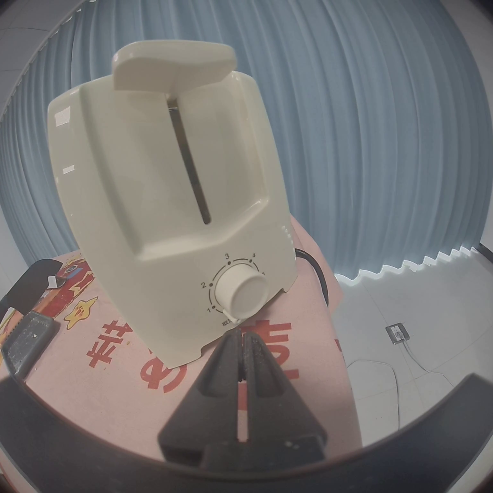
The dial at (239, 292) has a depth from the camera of 3in.
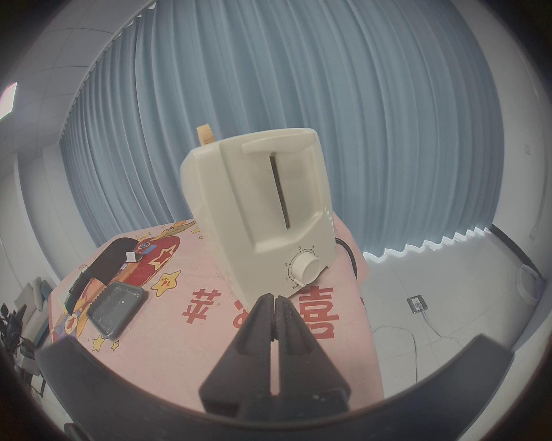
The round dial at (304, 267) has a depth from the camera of 5in.
